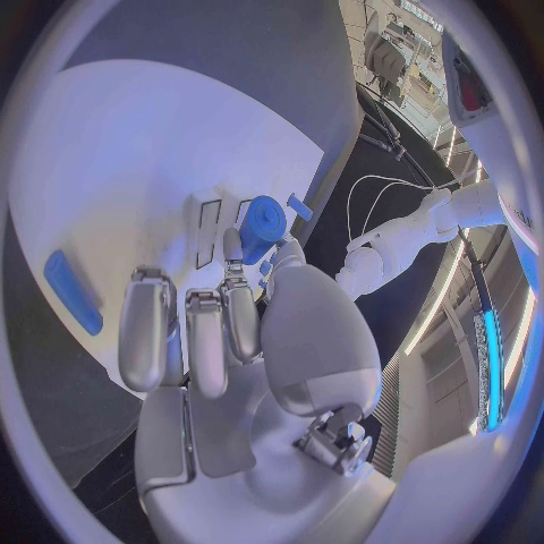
Query: Which is farther from the spot the photo was taken from, point column 177, row 246 or point column 365, row 142?
Result: point column 365, row 142
Query: distance camera point column 203, row 112
Report lengths in metres.
Result: 0.067 m
Query: Check whether point column 278, row 186 lies at a greater depth than point column 356, row 219.
Result: no
Query: Need the farther of point column 360, row 196 and point column 337, row 220 from the camera.
Result: point column 337, row 220
Query: Next, the distance between point column 278, row 186 and point column 177, row 246. Report lengths in metres.
Result: 0.136 m
Query: Estimate the distance that separates point column 337, row 220 and point column 356, row 219. Report lengths in metres.
Result: 0.091 m
